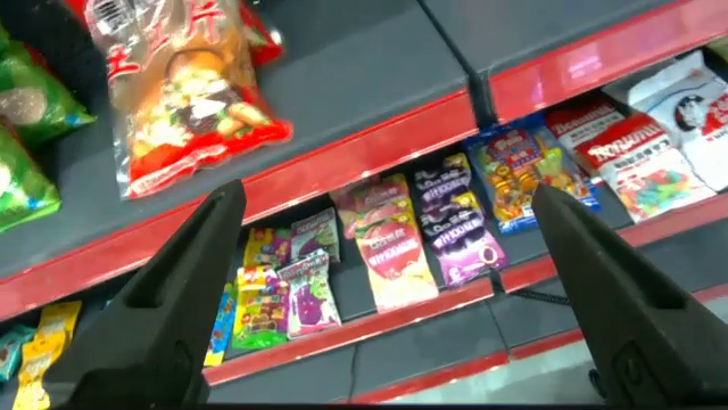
Query: How far does the camera sit from the spot at (x=415, y=366)? Use metres. Digits only.
Result: 0.949
Query: What's the z-distance of the spot at (x=325, y=244) from the camera? Use metres. Digits only.
Result: 0.744
Query: I need to know which of the spot at (x=697, y=196) and the spot at (x=172, y=40) is farther from the camera.
Result: spot at (x=697, y=196)
Query: what is distance of the spot at (x=494, y=29) to the camera
Use metres. Digits only.
Result: 0.322
Query: How far is the spot at (x=654, y=253) from me, looking through this camera? Use metres. Digits only.
Result: 0.918
